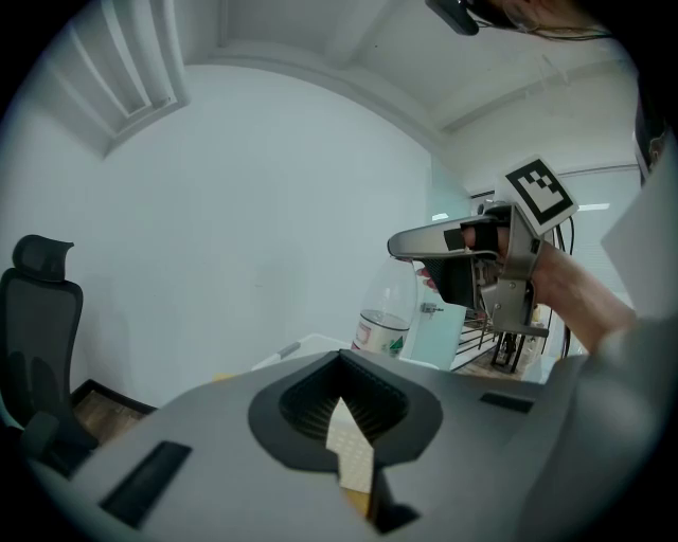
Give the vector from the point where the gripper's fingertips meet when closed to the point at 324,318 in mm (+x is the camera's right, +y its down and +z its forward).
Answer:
(-91, 220, 801)

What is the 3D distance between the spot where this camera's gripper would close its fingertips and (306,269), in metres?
0.773

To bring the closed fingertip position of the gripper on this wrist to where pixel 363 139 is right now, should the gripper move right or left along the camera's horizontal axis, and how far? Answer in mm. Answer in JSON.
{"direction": "right", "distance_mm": 177}

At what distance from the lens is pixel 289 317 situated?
0.825 metres

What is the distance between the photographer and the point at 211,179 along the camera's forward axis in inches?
24.44

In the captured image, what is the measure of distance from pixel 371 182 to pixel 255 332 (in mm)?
1174

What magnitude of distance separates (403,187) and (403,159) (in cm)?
29.2

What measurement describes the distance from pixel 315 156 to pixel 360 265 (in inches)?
28.91

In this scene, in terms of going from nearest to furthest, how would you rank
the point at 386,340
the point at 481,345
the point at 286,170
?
the point at 386,340
the point at 286,170
the point at 481,345

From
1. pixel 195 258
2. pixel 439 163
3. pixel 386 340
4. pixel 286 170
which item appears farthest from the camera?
pixel 439 163

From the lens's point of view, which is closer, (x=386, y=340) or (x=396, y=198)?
(x=386, y=340)

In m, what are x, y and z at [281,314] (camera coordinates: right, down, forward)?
(-0.305, 0.231, 0.807)

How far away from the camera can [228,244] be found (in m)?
0.685

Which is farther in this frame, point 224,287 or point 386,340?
point 224,287

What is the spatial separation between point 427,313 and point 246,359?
4.095ft

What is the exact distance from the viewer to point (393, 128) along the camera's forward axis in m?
1.110

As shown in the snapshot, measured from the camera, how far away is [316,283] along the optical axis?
2.899 ft

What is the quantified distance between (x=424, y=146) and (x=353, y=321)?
2.215 meters

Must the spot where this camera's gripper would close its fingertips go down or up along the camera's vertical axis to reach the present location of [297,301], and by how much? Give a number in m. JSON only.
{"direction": "down", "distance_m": 0.108}

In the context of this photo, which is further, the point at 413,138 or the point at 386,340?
the point at 413,138

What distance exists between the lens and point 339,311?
0.950 metres

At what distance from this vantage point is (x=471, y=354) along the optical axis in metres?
2.302

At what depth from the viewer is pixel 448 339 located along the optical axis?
132.2 centimetres

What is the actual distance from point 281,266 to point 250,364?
1.878ft

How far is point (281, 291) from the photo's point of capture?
0.804m

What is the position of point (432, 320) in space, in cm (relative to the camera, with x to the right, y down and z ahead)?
(75.9, 39.6, 116.2)

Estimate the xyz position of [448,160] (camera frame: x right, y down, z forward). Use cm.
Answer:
(158.5, -161.1, 177.4)
